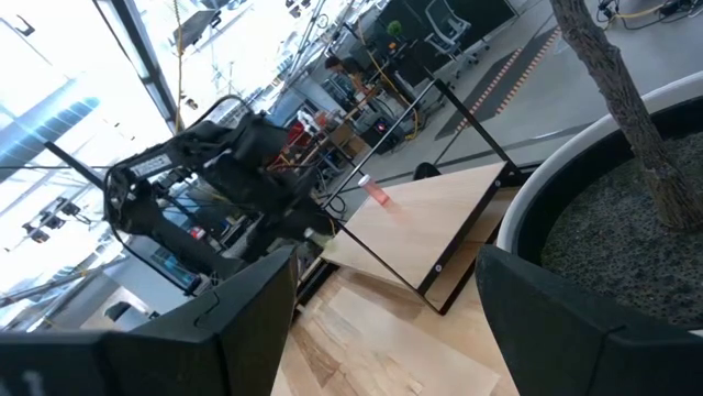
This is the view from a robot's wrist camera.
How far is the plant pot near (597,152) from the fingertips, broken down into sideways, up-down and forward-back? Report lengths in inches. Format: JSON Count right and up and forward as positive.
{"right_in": 4.5, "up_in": 0.6, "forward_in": 3.3}
